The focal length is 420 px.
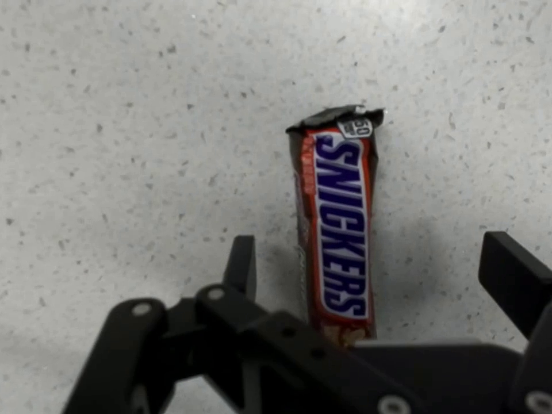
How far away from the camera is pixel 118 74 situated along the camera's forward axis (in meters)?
0.160

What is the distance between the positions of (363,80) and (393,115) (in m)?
0.019

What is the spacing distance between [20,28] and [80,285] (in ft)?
0.337

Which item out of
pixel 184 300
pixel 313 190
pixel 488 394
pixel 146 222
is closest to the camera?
pixel 488 394

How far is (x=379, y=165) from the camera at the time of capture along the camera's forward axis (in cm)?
17.6

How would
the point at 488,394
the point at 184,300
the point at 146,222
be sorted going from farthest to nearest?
the point at 146,222
the point at 184,300
the point at 488,394

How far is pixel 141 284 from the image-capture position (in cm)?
18.5

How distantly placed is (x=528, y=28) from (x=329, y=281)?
5.04 inches

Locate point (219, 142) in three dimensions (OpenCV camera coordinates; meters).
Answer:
(-0.023, -0.026, 0.169)

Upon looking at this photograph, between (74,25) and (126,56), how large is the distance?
20mm

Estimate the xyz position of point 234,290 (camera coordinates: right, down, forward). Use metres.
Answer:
(-0.011, 0.022, 0.113)

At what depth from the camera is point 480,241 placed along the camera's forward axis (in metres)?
0.189

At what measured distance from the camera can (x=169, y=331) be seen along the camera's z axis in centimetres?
10.8

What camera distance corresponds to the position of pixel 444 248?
189mm

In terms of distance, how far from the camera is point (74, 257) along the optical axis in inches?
7.07

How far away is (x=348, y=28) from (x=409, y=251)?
0.324 ft

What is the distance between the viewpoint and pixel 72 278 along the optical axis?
0.182 m

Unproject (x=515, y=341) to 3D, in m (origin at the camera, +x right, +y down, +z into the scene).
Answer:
(0.119, 0.067, 0.206)

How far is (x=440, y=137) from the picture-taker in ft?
0.571

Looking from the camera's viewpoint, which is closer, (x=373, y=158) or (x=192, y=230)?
(x=373, y=158)

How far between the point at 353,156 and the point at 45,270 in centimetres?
13.6

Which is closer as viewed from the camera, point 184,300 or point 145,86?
point 184,300

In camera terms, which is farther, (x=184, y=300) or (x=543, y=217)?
(x=543, y=217)
